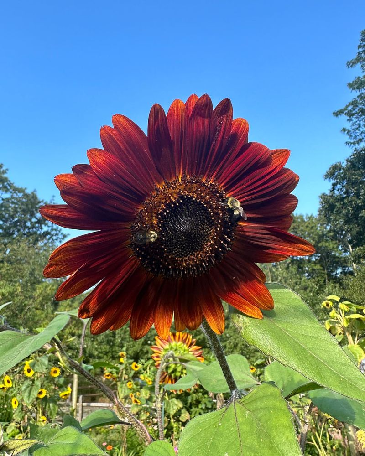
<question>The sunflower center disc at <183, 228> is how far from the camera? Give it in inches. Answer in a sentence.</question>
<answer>The sunflower center disc at <183, 228> lies at roughly 11.6 in from the camera.</answer>
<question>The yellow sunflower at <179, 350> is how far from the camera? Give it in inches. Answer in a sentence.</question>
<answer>The yellow sunflower at <179, 350> lies at roughly 30.1 in from the camera.</answer>
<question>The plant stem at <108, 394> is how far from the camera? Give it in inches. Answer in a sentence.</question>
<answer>The plant stem at <108, 394> lies at roughly 15.6 in from the camera.</answer>
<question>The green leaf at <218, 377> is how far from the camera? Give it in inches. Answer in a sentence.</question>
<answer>The green leaf at <218, 377> lies at roughly 13.9 in from the camera.</answer>
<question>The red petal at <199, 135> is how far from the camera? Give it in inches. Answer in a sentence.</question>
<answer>The red petal at <199, 135> lies at roughly 10.8 in from the camera.</answer>
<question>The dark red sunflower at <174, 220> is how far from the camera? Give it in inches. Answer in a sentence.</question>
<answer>The dark red sunflower at <174, 220> lies at roughly 11.7 in from the camera.</answer>
